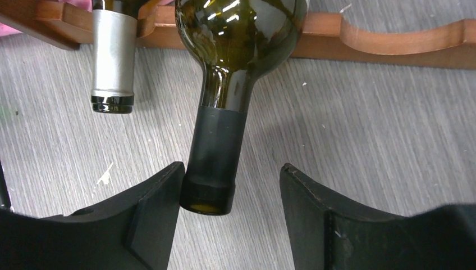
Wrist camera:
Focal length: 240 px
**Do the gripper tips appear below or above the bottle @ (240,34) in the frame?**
Below

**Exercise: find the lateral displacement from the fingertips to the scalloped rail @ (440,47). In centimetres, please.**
13.2 centimetres right

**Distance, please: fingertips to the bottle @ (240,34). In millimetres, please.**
Approximately 76 millimetres

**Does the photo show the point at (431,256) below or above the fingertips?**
Below

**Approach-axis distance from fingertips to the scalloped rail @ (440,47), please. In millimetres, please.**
Approximately 58 millimetres

